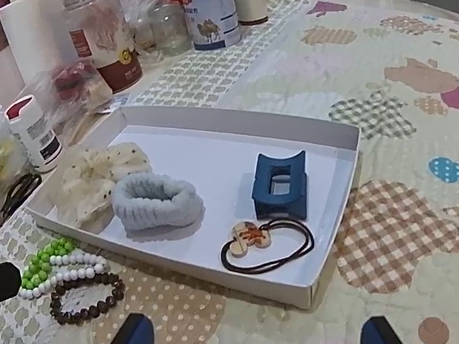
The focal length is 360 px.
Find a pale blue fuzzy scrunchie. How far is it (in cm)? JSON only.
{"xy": [147, 199], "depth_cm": 31.7}
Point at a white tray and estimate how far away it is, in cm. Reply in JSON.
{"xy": [209, 149], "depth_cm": 42.2}
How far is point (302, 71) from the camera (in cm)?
53.4
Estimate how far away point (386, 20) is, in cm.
68.4
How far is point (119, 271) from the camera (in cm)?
32.6
